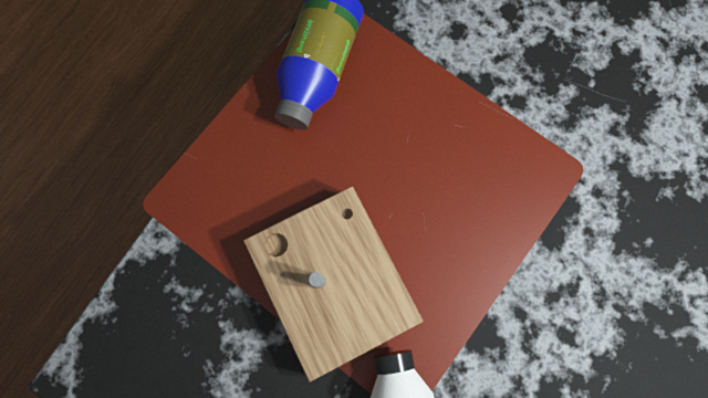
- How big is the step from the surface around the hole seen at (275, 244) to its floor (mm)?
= 9
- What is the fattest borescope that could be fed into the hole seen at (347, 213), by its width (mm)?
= 9
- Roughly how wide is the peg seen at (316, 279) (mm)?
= 10
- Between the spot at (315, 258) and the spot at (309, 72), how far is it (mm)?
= 152
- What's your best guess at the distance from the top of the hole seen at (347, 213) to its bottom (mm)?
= 9
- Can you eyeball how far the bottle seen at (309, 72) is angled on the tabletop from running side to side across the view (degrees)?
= 72
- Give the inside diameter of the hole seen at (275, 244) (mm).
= 19
